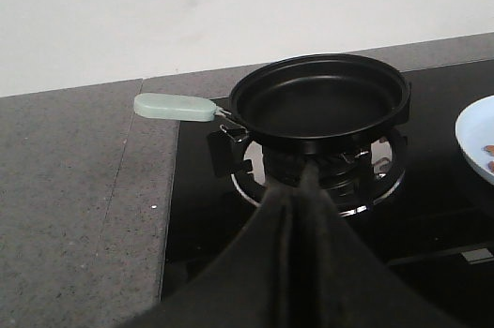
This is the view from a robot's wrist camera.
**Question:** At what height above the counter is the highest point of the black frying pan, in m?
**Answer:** Its top is 0.119 m up.

